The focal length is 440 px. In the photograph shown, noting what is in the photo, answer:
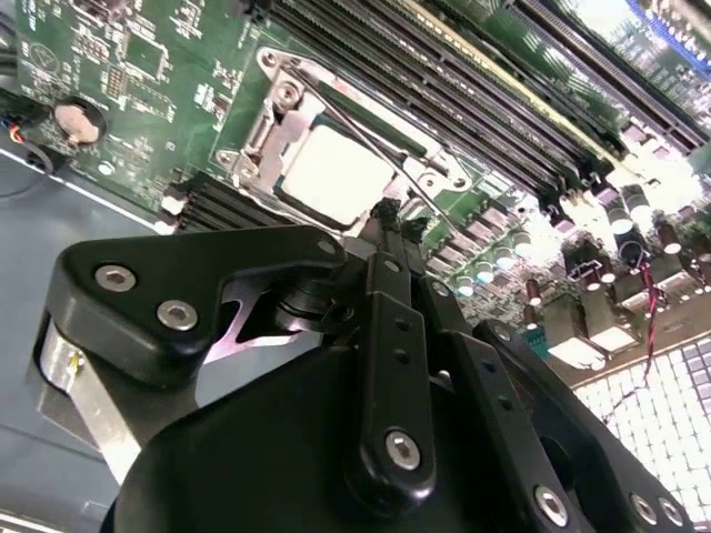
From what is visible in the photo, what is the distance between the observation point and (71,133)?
20.8 cm

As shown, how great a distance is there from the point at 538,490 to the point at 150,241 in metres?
0.080

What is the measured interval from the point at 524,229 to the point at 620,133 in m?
0.057

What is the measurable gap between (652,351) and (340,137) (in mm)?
171

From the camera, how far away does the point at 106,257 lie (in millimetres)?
76

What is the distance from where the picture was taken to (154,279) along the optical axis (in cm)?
7.8

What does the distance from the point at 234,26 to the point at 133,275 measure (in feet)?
0.415

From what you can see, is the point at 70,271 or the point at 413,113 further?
the point at 413,113

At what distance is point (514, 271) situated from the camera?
228 millimetres

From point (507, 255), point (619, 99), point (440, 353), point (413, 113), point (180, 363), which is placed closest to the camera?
point (180, 363)

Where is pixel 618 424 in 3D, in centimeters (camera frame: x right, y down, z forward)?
(12.3, 7.5, 20.3)

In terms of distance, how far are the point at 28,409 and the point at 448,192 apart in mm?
195

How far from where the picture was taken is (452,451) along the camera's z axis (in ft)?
0.251

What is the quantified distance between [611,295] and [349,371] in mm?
187

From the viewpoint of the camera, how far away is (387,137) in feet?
0.599

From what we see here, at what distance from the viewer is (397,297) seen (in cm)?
10.5

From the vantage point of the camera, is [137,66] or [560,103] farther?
[137,66]

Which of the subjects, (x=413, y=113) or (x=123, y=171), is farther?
(x=123, y=171)

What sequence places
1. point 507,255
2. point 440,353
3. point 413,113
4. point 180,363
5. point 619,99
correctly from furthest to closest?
point 507,255
point 413,113
point 619,99
point 440,353
point 180,363

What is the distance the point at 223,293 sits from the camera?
8.7 cm

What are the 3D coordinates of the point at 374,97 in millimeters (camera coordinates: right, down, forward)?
(8, -66, 173)

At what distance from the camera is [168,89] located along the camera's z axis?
0.188 metres

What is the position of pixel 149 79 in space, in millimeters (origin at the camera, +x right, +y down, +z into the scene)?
(-87, -79, 186)
